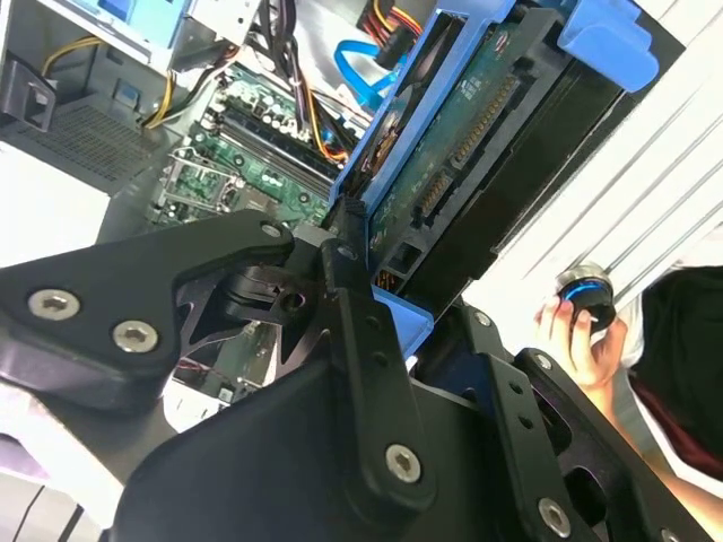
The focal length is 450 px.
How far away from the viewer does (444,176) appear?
0.111m

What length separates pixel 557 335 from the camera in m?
0.508

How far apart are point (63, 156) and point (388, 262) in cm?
31.8

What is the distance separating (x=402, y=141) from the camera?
0.141m

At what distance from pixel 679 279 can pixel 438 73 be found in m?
0.859

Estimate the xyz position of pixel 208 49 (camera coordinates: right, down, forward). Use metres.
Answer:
(-0.107, -0.156, 0.314)

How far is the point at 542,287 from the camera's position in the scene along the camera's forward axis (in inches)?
21.39

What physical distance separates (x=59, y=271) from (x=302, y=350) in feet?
0.163

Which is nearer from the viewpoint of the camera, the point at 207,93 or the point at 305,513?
the point at 305,513

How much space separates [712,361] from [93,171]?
92.0 cm

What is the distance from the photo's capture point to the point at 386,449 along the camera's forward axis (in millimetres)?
64

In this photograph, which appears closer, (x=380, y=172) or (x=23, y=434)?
(x=23, y=434)

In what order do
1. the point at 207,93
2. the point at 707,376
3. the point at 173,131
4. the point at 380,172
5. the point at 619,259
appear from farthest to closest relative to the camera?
the point at 707,376 > the point at 619,259 > the point at 173,131 > the point at 207,93 > the point at 380,172

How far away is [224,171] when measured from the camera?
45.6 centimetres

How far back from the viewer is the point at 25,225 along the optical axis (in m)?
0.337

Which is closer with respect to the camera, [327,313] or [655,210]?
[327,313]

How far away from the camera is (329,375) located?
3.20 inches

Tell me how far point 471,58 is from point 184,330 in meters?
0.099

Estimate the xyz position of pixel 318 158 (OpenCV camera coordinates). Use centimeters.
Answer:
(-4.0, -10.8, 43.9)

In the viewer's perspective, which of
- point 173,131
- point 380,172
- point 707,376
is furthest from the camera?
point 707,376

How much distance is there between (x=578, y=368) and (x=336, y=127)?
0.387 meters

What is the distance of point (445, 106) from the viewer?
0.125m

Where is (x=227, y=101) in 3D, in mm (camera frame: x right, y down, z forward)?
(-123, -157, 418)
